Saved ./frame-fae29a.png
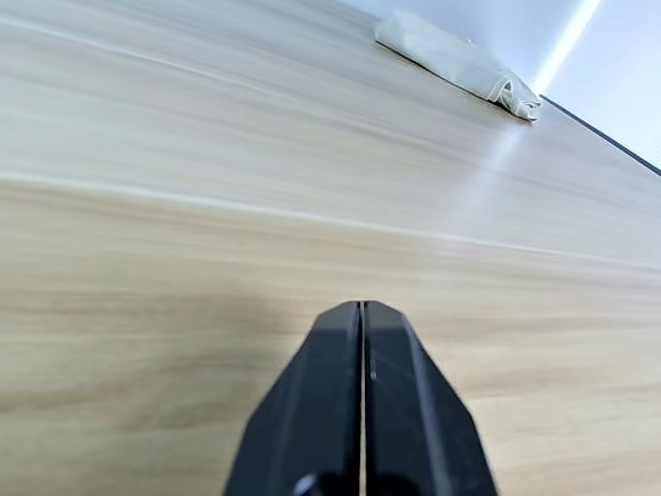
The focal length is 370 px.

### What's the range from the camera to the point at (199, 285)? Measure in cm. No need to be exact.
It's 12 centimeters away.

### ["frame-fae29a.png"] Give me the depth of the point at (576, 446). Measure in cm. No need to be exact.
Its depth is about 13 centimeters.

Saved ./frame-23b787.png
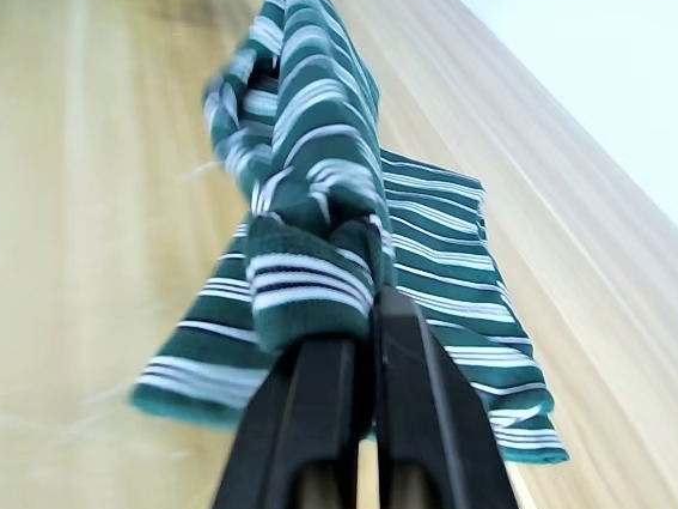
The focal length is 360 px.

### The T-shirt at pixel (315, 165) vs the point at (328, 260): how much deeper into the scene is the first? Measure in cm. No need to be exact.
4 centimeters more distance.

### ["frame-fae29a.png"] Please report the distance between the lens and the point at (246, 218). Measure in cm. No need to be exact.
I'd estimate 16 centimeters.

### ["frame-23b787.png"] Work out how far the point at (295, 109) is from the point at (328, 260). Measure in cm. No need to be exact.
9 centimeters

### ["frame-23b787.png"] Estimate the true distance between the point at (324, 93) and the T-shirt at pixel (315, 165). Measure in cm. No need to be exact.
My estimate is 4 centimeters.

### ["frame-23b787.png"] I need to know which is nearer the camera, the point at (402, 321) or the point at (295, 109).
I'd say the point at (402, 321).

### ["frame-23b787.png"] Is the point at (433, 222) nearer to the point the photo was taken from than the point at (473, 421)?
nope

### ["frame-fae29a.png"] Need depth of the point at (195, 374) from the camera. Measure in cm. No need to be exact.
It's roughly 10 centimeters from the lens.

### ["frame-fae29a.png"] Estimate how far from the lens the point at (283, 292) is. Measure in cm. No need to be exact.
Looks like 13 centimeters.

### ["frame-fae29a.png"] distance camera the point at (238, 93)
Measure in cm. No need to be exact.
The point at (238, 93) sits about 24 centimeters away.

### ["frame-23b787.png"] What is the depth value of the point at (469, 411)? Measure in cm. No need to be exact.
Maybe 6 centimeters.

